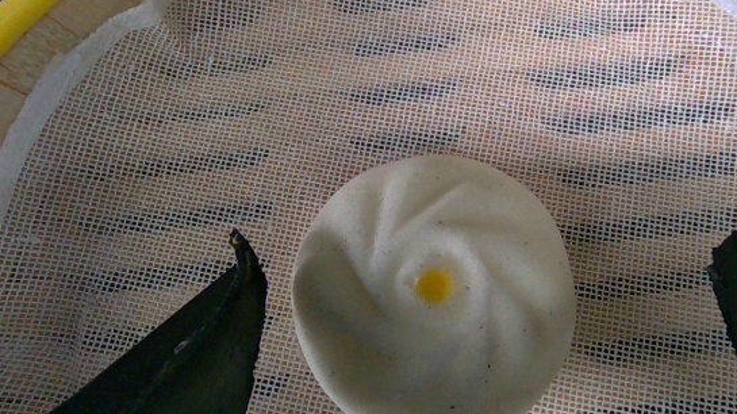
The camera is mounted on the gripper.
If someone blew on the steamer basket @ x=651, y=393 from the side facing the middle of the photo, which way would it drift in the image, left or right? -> Right.
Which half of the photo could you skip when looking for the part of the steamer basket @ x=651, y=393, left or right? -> Left.
